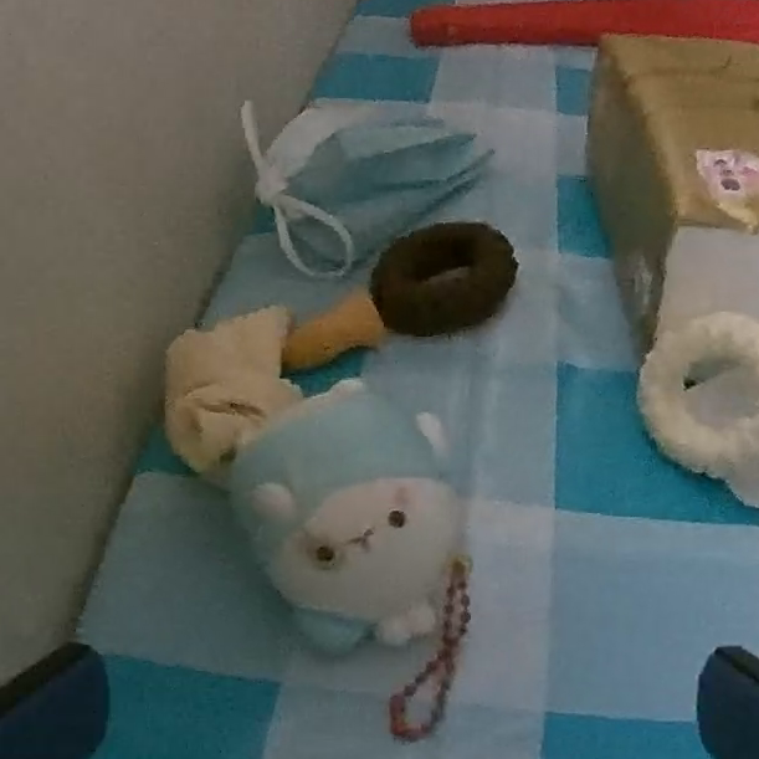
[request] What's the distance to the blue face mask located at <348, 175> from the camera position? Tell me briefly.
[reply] About 29.3cm from the camera.
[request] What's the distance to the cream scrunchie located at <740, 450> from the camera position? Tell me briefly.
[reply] About 21.8cm from the camera.
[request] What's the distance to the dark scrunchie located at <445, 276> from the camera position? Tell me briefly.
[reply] About 28.7cm from the camera.
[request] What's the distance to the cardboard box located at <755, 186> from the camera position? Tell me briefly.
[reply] About 22.5cm from the camera.
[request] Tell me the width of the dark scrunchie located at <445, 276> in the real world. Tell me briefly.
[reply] I'd estimate 4.6cm.
